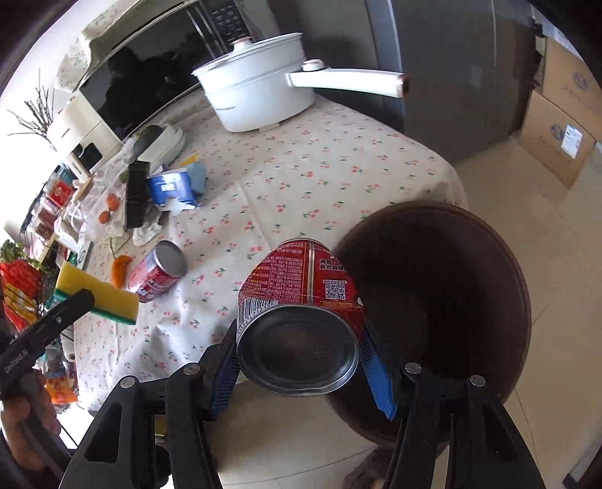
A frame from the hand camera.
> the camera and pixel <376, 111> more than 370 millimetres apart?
Yep.
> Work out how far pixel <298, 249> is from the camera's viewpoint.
Around 137 millimetres.
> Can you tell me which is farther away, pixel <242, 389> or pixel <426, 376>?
My answer is pixel <242, 389>.
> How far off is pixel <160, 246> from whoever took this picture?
244 millimetres.
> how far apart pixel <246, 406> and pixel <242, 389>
My estimate is 44 millimetres.
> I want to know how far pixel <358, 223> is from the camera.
Pixel <358, 223> sits about 221 millimetres away.
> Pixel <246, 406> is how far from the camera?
Its depth is about 473 millimetres.
